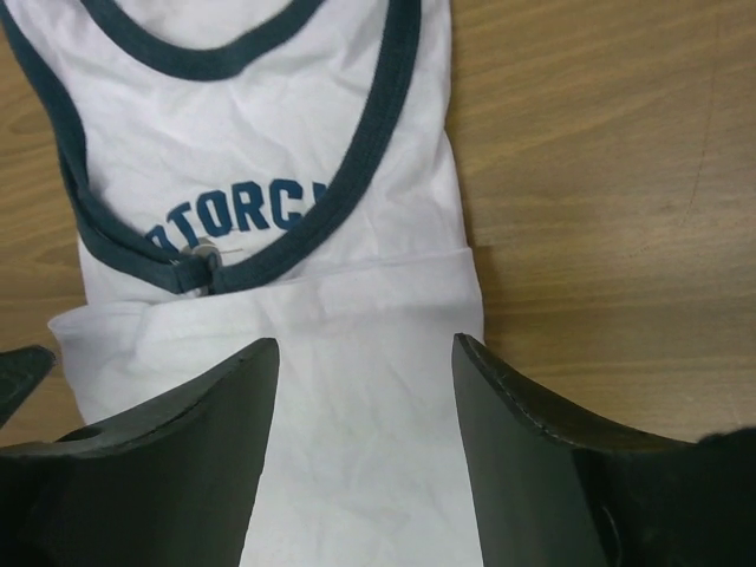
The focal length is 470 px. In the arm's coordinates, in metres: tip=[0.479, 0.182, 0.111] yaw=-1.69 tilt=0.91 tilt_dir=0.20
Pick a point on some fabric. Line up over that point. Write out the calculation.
Fabric: pixel (248, 129)
Spot straight below the gripper: (428, 324)
Offset right in the picture ≈ -0.099 m
Offset up in the picture ≈ 0.103 m
Picture right, in the arm's axes = (cos(yaw), sin(yaw)) = (cos(-1.69), sin(-1.69)) = (-0.119, -0.993)
Picture up, in the arm's axes = (-sin(yaw), cos(yaw)) = (0.993, -0.119)
Move = offset right × picture right + offset up × picture up = -0.099 × (-0.119, -0.993) + 0.103 × (0.993, -0.119) = (0.114, 0.086) m
Goal = tip + move = (0.479, 0.182) + (0.114, 0.086) = (0.593, 0.268) m
Length of the move = √(0.114² + 0.086²) = 0.143 m
Lined up before the move (within 0.02 m)? 0.143 ≥ 0.02, so no
